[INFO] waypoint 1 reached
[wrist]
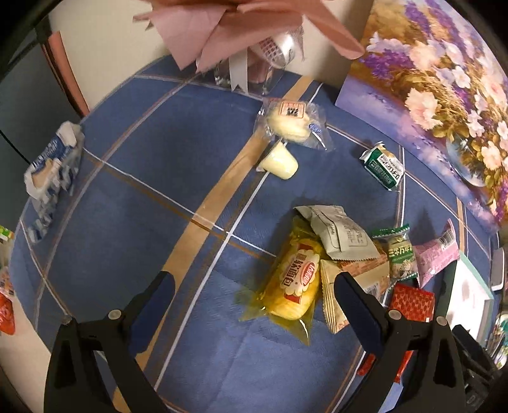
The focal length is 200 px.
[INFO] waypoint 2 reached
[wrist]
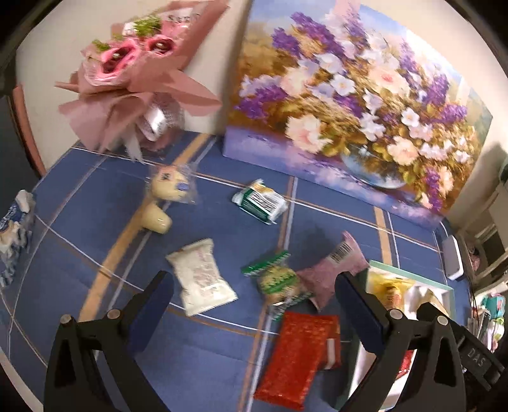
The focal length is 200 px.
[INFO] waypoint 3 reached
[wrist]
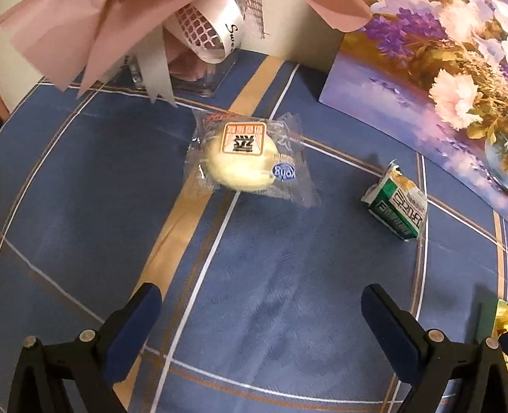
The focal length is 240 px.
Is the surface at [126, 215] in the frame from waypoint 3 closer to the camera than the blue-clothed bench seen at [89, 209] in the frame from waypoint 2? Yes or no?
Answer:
yes
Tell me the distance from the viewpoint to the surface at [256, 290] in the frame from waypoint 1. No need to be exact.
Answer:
18 centimeters
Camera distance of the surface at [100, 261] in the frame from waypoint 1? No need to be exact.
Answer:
18 centimeters
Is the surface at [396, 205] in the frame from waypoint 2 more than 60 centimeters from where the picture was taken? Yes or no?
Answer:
no
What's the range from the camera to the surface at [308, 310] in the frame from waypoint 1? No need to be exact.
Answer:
14 centimeters
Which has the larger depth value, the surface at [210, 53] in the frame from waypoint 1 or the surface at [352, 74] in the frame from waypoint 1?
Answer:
the surface at [352, 74] in the frame from waypoint 1
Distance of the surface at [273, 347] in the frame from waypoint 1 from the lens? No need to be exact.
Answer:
16 centimeters
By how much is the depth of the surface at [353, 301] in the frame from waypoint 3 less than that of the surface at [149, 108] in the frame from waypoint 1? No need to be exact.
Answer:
10 centimeters
